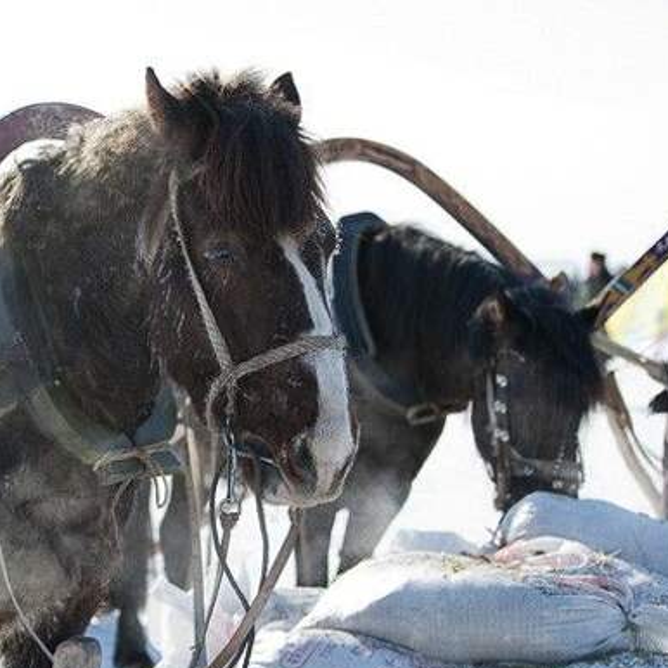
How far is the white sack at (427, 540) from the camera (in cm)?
465.6
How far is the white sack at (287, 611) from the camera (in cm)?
419.9
